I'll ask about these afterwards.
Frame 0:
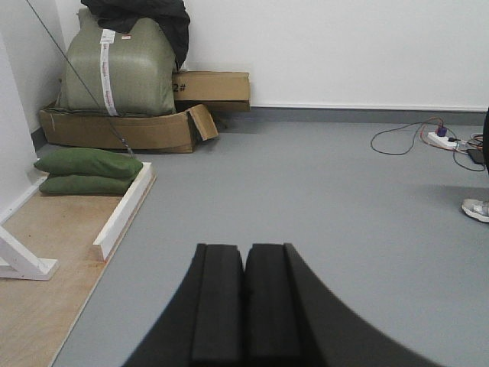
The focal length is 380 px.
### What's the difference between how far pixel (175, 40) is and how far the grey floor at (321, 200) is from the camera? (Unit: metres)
0.46 meters.

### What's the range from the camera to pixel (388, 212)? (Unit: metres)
1.73 meters.

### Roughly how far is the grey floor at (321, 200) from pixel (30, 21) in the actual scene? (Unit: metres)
1.94 meters.

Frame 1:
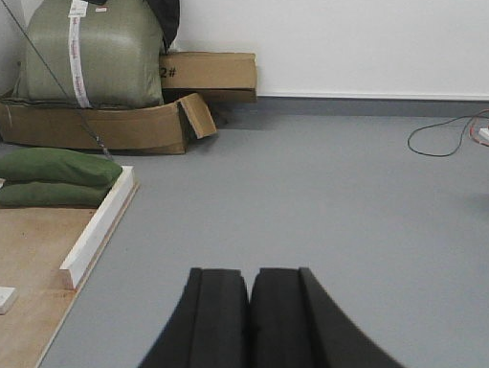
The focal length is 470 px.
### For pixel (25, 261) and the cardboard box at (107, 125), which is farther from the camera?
The cardboard box at (107, 125).

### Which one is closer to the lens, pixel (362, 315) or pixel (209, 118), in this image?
Pixel (362, 315).

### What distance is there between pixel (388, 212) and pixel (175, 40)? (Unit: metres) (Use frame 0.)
1.55 meters.

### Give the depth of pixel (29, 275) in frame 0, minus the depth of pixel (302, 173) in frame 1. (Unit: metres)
-0.77 meters.

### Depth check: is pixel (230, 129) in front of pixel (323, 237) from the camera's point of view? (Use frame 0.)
No.

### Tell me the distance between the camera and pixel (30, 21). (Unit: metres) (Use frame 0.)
2.22 meters.

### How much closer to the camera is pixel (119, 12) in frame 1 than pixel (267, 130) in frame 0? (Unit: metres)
0.46 meters.

